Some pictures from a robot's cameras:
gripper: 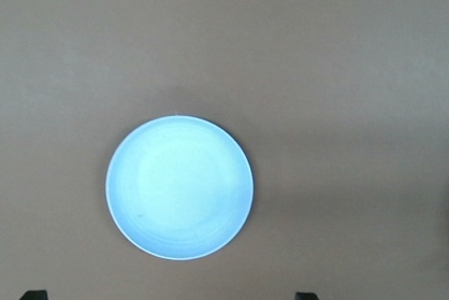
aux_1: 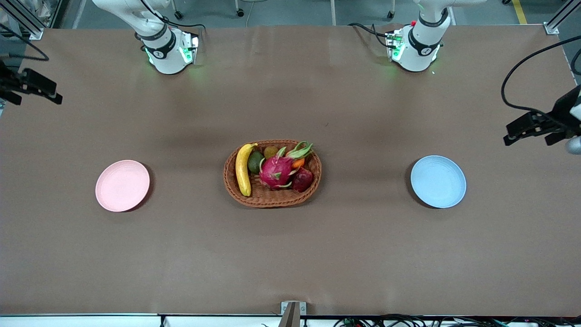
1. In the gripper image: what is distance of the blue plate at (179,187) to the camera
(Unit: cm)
58.8 cm
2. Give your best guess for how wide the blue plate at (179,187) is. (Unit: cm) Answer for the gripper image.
20.2 cm
